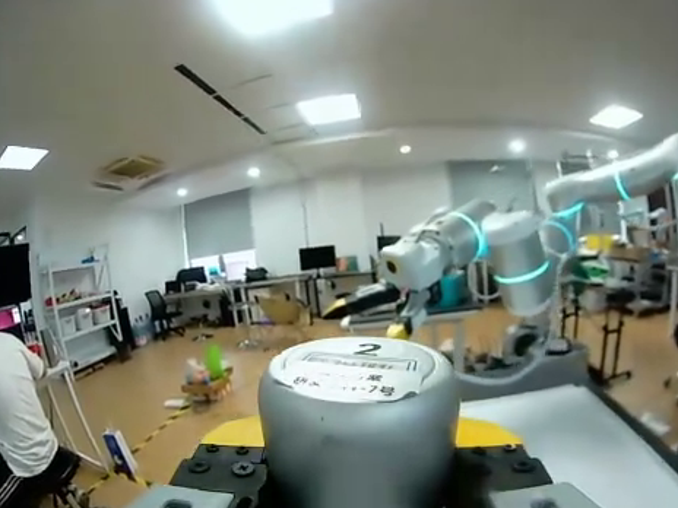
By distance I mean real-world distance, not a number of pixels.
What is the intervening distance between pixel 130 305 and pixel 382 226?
4.405 meters

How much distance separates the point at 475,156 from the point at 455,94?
2116mm

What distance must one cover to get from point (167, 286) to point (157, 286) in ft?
0.677

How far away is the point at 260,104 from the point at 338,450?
10.542 ft

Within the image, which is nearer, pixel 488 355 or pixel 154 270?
pixel 488 355

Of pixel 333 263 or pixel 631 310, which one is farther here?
pixel 333 263

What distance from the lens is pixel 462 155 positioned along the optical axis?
182.26 inches

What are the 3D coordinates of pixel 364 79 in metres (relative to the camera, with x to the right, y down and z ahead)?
(0.199, -1.628, 2.540)

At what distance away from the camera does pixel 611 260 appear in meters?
2.979

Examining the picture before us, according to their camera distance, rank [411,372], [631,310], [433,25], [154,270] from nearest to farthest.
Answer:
[411,372] < [433,25] < [631,310] < [154,270]

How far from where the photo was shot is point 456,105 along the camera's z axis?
3.104m

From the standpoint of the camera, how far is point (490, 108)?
3.099 metres

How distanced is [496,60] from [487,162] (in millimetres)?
2876

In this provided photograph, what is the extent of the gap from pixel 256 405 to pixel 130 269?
3.676 metres

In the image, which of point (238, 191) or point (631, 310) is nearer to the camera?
point (631, 310)

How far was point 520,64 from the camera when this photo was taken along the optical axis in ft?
6.770

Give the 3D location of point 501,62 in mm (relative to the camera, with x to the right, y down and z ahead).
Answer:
(1376, -1769, 2087)

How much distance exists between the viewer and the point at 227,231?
526.8cm

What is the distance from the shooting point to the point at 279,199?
17.045ft

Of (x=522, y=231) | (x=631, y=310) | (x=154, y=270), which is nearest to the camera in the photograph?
(x=522, y=231)

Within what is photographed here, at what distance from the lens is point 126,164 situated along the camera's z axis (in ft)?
10.539

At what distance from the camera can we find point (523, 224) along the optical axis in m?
0.437

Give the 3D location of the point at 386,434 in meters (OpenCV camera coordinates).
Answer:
(0.009, 0.036, 0.053)
